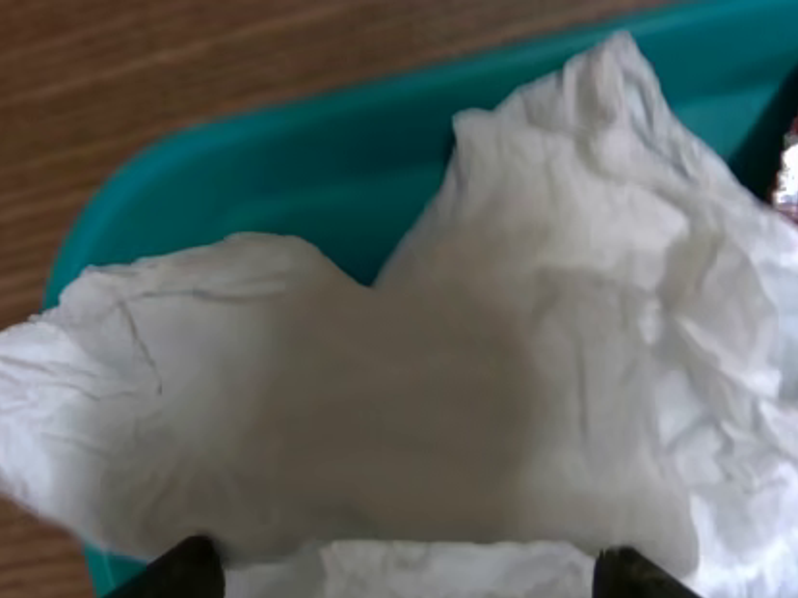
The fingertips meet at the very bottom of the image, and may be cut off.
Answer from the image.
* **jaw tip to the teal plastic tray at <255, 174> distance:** 3.1in.
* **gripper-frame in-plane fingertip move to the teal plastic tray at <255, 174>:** Left 1.2in; up 1.9in.
